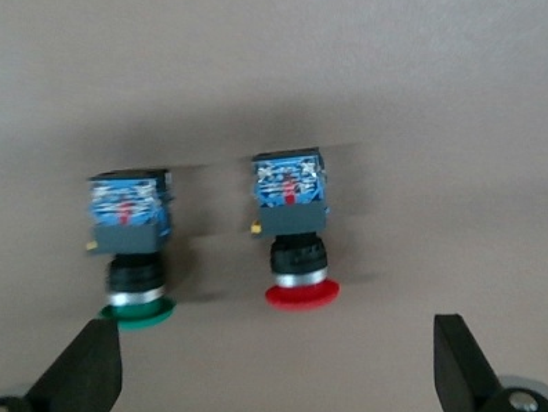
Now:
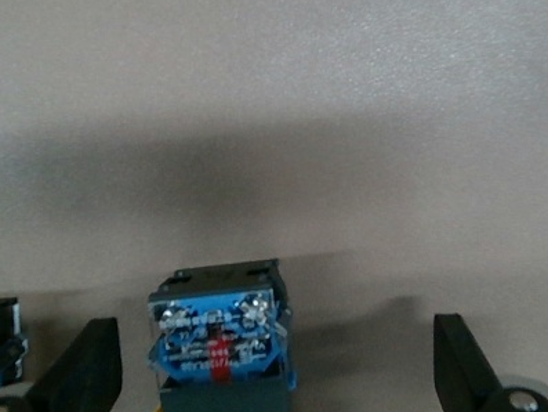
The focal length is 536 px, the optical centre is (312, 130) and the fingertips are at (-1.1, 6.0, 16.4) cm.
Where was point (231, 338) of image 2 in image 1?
[296, 180]
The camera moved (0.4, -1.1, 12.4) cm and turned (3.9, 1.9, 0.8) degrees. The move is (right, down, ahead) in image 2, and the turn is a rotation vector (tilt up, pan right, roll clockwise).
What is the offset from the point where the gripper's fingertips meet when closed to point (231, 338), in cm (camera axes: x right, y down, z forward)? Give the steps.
Match in image 1: (296, 180)
Lens distortion: small
With the camera's turn undone = (296, 180) rotated by (-3.9, -1.9, -0.8) degrees = (279, 218)
Shift in y = 218 − 338 = -120 px
Pixels from centre = 218 − 130 = 88 px
Depth = (focal length × move down − pixels from centre × move ahead) ÷ shift = (536 × (-1.1) − 88 × 12.4) ÷ (-120) = (-589.6 − 1091.2) ÷ (-120) = -1680.8 ÷ (-120) = 14.0 cm
Right of the camera = (x − centre x) × depth ÷ focal length = (231 − 312) × 14.0 ÷ 536 = -2.1 cm
Down from the camera = (y − centre y) × depth ÷ focal length = (338 − 130) × 14.0 ÷ 536 = 5.4 cm
Offset = (right, down, depth) − fingertips = (-2.1, 5.4, 14.0) − (-1.1, 6.0, 16.4) = (-1.0, -0.6, -2.4) cm
Is that point where the fingertips would close? yes
